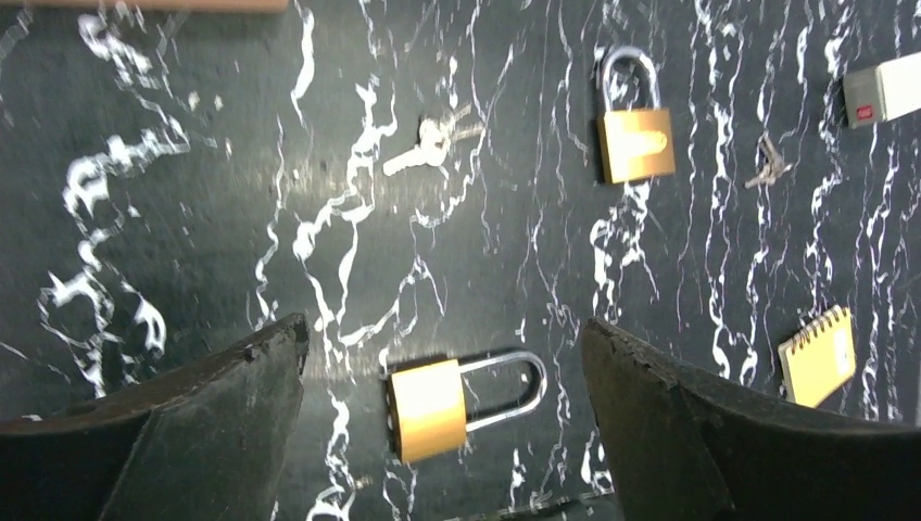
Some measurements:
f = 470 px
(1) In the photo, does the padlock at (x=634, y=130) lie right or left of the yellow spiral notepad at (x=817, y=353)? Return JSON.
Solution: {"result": "left"}
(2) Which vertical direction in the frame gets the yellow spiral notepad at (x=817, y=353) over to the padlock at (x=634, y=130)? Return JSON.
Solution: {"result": "up"}
